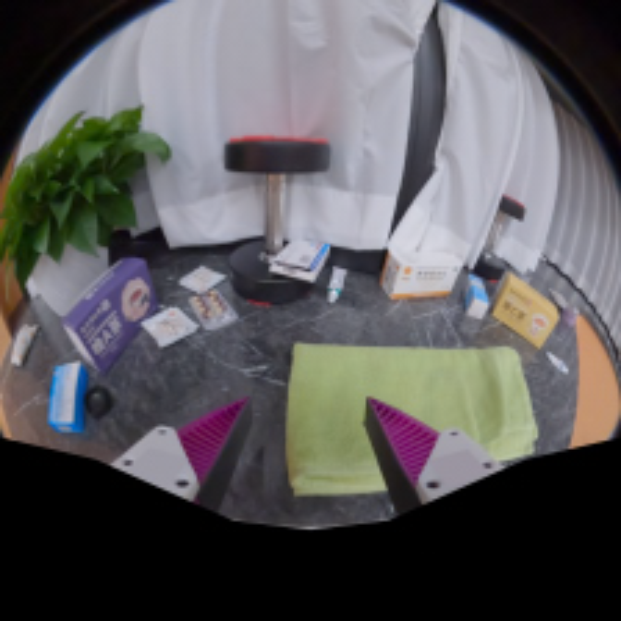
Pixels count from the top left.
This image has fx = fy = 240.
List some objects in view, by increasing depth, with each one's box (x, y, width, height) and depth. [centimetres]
1. black round object: [225, 139, 105, 36]; 25.4 cm
2. green towel: [286, 344, 252, 152]; 25.7 cm
3. white packet: [141, 308, 59, 39]; 33.6 cm
4. black round object: [230, 238, 83, 67]; 37.6 cm
5. blue box: [466, 274, 25, 45]; 41.3 cm
6. white and orange box: [380, 252, 83, 47]; 42.7 cm
7. small white tube: [327, 266, 20, 36]; 43.0 cm
8. white packet: [180, 266, 45, 28]; 43.6 cm
9. black round object: [474, 252, 33, 31]; 57.0 cm

